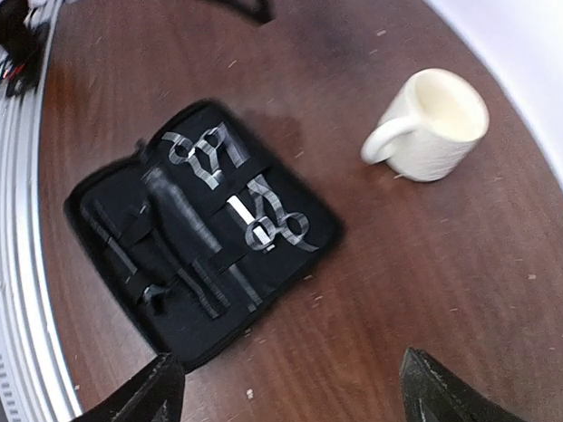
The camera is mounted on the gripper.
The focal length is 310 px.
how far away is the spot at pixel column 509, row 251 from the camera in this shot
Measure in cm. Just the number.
30.4
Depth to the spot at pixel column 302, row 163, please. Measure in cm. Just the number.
32.5
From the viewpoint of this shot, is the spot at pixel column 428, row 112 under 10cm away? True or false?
False.
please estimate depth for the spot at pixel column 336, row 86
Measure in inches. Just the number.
14.3
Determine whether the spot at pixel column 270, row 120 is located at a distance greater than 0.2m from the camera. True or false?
True.
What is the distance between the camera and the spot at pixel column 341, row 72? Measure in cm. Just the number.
37.1
